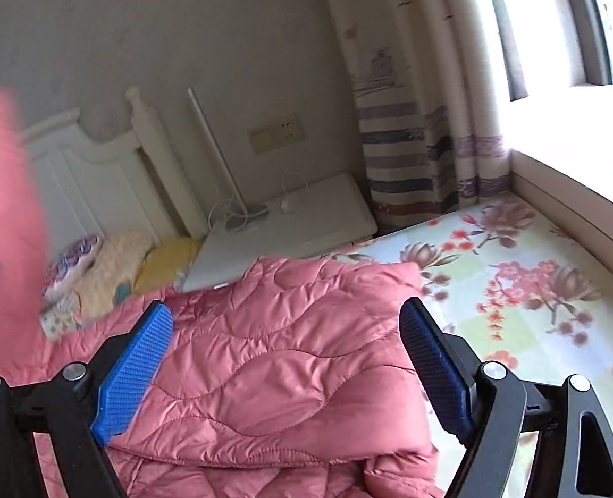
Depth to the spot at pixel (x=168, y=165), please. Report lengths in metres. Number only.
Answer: 1.045
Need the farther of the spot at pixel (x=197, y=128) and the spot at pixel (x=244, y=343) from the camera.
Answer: spot at pixel (x=197, y=128)
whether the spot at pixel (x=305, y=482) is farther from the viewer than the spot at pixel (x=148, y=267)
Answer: No.
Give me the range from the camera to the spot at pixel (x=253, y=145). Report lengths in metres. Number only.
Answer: 1.057
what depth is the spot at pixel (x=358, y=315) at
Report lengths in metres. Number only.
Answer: 0.265
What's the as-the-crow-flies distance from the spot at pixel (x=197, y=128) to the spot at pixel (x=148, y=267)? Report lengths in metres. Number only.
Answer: 0.509
